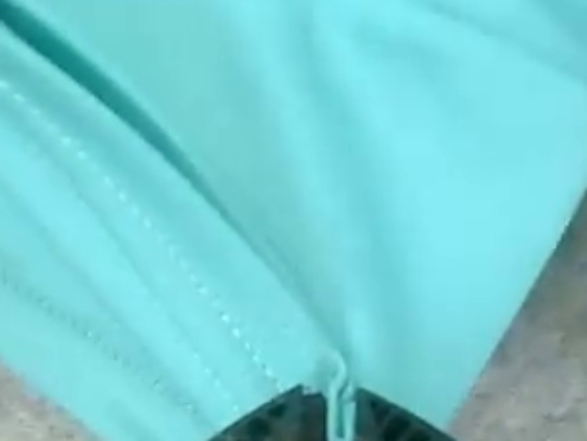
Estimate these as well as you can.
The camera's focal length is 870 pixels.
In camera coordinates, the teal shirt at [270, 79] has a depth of 15.8 cm.
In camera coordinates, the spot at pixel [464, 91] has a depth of 15.6 cm.
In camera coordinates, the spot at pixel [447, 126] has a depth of 15.6 cm.
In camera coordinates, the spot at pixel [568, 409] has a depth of 18.7 cm.
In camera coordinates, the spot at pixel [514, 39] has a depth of 15.6 cm.
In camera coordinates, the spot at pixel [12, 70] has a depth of 16.3 cm.
